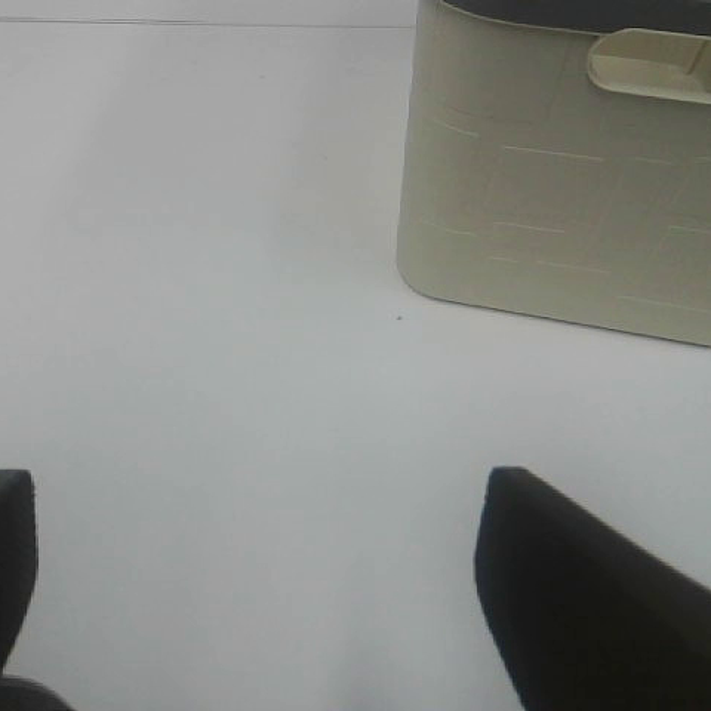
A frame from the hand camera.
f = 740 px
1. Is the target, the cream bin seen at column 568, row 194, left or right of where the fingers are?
right
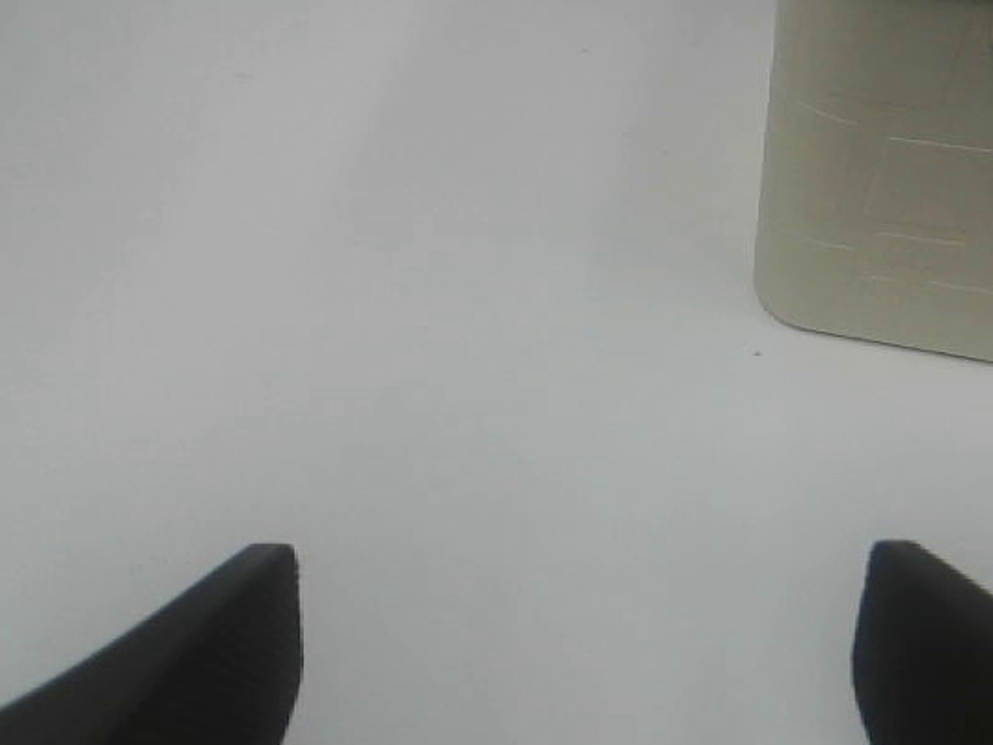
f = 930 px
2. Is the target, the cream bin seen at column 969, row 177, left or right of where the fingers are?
right
